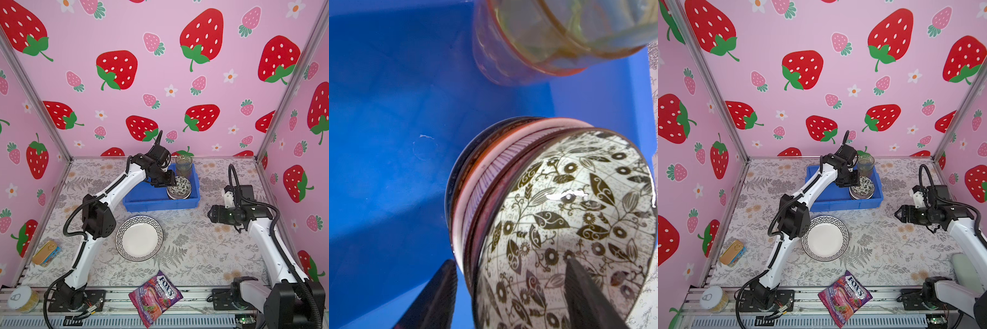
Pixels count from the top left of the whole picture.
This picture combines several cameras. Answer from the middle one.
end effector lateral offset to the leaf-patterned bowl at pixel 573,213 (inches): 1.8 right
the leaf-patterned bowl at pixel 573,213 ahead of fingertips along the gripper's pointing direction (inches): 2.2
